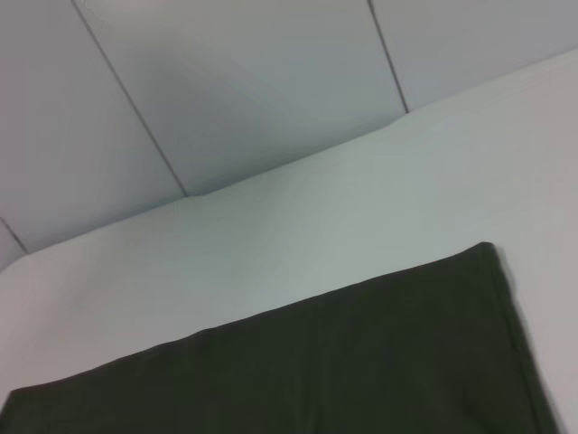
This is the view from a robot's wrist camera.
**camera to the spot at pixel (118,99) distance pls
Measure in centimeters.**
88.5 centimeters from the camera.

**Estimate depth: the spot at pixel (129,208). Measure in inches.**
Somewhere near 39.1 inches.

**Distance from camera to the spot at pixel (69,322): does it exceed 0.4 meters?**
yes

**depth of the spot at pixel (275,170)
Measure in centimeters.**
Roughly 88.8 centimeters from the viewpoint.

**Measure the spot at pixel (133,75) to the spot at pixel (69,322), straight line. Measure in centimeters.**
It comes to 38.7 centimeters.

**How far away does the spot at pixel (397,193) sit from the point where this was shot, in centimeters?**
Maybe 63.2 centimeters.

